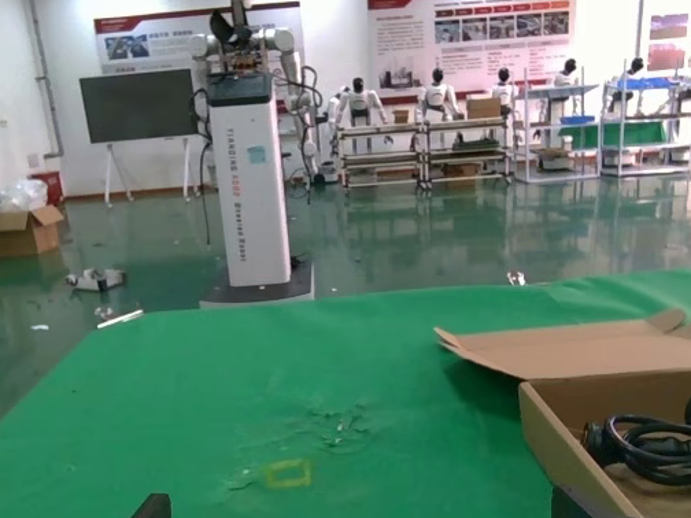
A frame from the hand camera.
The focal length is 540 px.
[request] When you look at this photo, can you tell me which of the two, the point at (390, 52) or the point at (163, 225), is positioned farther away from the camera that took it?
A. the point at (390, 52)
B. the point at (163, 225)
[reply] A.
[request] Let me know the depth of the point at (277, 315).
A. 0.81 meters
B. 1.51 meters
[reply] A.
[request] Distance between the point at (163, 225) and the point at (124, 326) please
A. 4.77 meters
B. 2.26 meters
C. 10.07 meters
[reply] A.
[request] Is the point at (124, 326) less than 2 meters out from the lens?
A. No
B. Yes
[reply] B.
[request] What's the distance to the point at (675, 221) from the camera position?
A. 1.72 meters
B. 2.71 meters
C. 4.26 meters
D. 6.71 meters
[reply] C.
[request] What's the depth of the point at (241, 137) in this frame?
A. 1.81 meters
B. 0.92 meters
C. 1.29 meters
D. 2.55 meters
[reply] D.
[request] Range to the point at (180, 329)?
A. 0.47 meters
B. 1.28 meters
C. 0.78 meters
[reply] C.
[request] Judging from the image, how far is the point at (180, 329) from the point at (241, 137)?
A. 1.92 meters
B. 1.29 meters
[reply] A.
